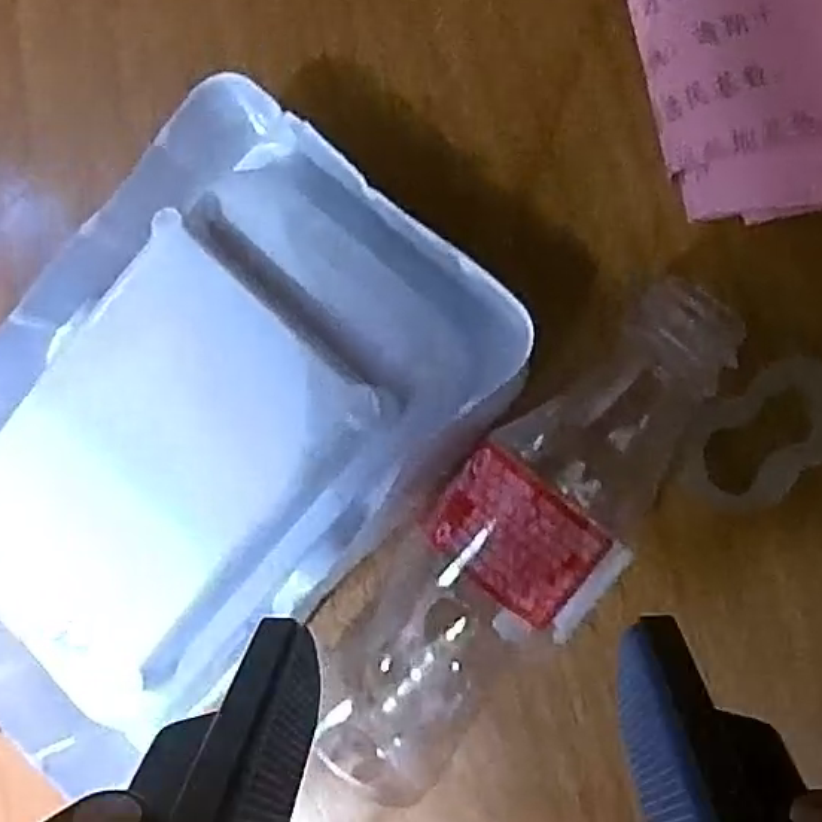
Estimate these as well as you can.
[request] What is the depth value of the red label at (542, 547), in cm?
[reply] About 13.6 centimetres.
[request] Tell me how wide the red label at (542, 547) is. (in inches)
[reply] About 0.7 inches.
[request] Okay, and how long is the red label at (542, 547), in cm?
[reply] About 2.6 centimetres.
